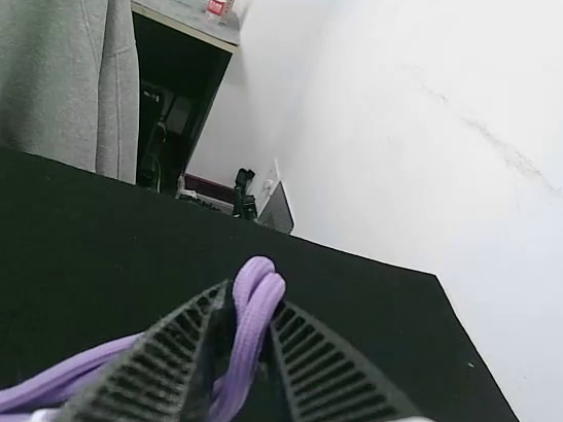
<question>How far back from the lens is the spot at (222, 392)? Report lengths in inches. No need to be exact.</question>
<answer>5 in</answer>
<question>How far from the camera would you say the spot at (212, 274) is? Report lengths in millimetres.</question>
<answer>538 mm</answer>
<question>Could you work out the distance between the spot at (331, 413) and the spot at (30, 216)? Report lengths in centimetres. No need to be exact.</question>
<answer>50 cm</answer>
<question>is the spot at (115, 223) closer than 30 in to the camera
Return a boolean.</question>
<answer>true</answer>
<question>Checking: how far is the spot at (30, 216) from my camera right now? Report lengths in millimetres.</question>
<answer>502 mm</answer>
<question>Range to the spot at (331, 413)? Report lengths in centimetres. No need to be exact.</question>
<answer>9 cm</answer>
